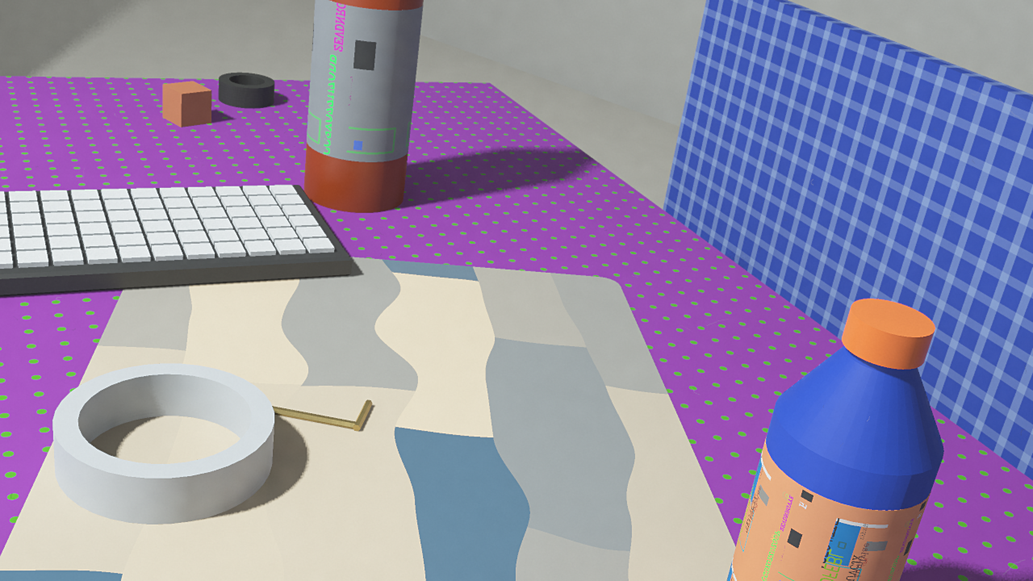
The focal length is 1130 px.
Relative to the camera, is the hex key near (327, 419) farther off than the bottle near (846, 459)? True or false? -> true
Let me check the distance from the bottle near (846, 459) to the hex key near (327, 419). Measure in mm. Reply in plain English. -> My estimate is 273 millimetres.
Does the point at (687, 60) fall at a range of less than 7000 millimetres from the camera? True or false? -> true
